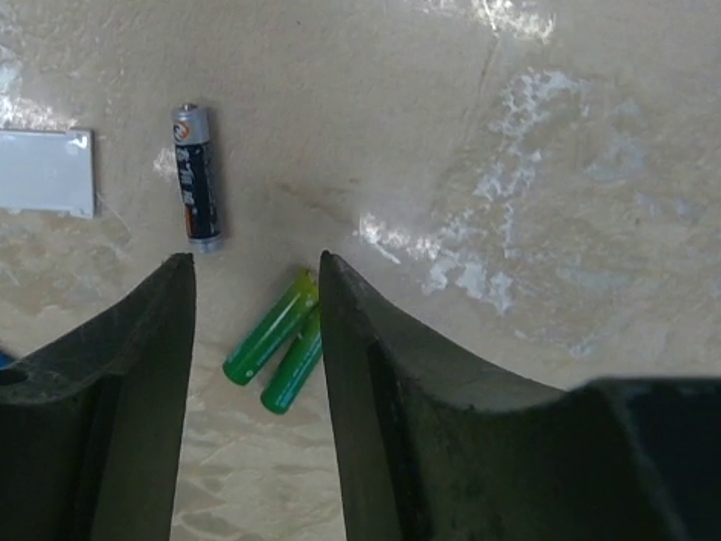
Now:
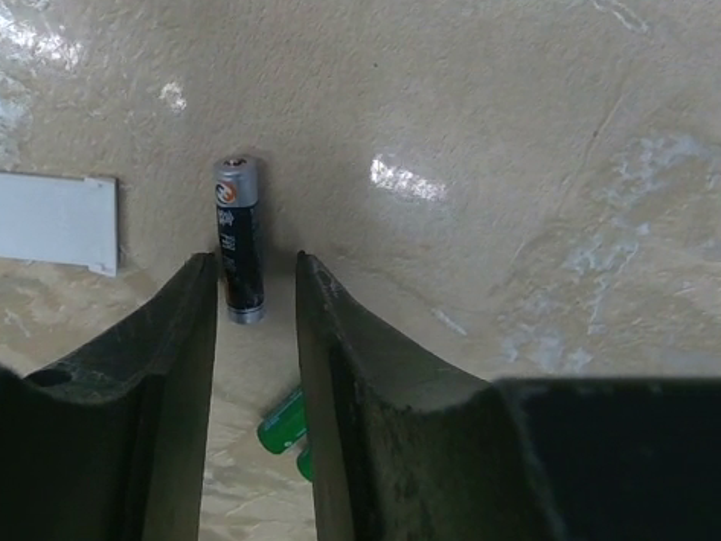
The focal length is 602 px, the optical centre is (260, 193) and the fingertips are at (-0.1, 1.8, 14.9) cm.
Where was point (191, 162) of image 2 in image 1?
[153, 112]
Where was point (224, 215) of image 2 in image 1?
[181, 152]
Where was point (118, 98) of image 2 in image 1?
[92, 60]
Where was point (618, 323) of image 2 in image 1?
[530, 246]
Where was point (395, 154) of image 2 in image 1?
[322, 98]
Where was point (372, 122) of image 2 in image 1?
[300, 71]
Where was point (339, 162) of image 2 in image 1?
[276, 107]
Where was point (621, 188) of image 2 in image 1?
[512, 119]
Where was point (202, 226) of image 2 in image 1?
[165, 169]
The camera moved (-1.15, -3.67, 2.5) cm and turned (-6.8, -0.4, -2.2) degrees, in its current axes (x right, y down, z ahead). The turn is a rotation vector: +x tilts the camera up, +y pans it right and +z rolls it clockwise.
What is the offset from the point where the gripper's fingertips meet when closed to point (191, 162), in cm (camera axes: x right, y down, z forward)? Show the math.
Same point in image 1: (153, 112)
Lens distortion: small
Corrected for the turn = (153, 112) rotated by (6.8, 0.4, 2.2) degrees = (159, 34)
Parallax in y = 34 - 162 = -128 px
Pixels from centre = 34 - 193 = -159 px
Depth = (focal length * move down - pixels from centre * move ahead) / parallax = (602 * (-3.67) - (-159) * 2.5) / (-128) = (-2209.34 - (-397.5)) / (-128) = -1811.84 / (-128) = 14.2 cm
Right of the camera = (x - centre x) * depth / focal length = (191 - 260) * 14.2 / 602 = -1.6 cm
Down from the camera = (y - centre y) * depth / focal length = (162 - 193) * 14.2 / 602 = -0.7 cm
From the fingertips = (right, down, depth) - fingertips = (-1.6, -0.7, 14.2) - (-0.1, 1.8, 14.9) = (-1.5, -2.5, -0.7) cm
Between the fingers? no
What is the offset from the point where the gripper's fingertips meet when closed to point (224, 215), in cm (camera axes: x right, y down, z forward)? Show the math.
Same point in image 1: (181, 152)
Lens distortion: small
Corrected for the turn = (181, 152) rotated by (6.8, 0.4, 2.2) degrees = (187, 76)
Parallax in y = 76 - 215 = -139 px
Pixels from centre = 76 - 193 = -117 px
Depth = (focal length * move down - pixels from centre * move ahead) / parallax = (602 * (-3.67) - (-117) * 2.5) / (-139) = (-2209.34 - (-292.5)) / (-139) = -1916.84 / (-139) = 13.8 cm
Right of the camera = (x - centre x) * depth / focal length = (224 - 260) * 13.8 / 602 = -0.8 cm
Down from the camera = (y - centre y) * depth / focal length = (215 - 193) * 13.8 / 602 = 0.5 cm
From the fingertips = (right, down, depth) - fingertips = (-0.8, 0.5, 13.8) - (-0.1, 1.8, 14.9) = (-0.7, -1.3, -1.1) cm
Between the fingers? maybe
